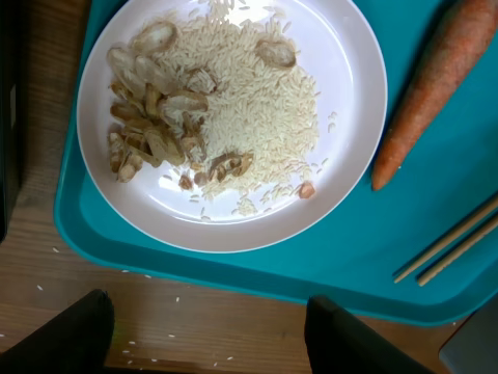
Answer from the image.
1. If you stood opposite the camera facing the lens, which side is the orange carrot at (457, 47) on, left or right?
left
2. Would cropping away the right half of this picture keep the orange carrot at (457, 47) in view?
no
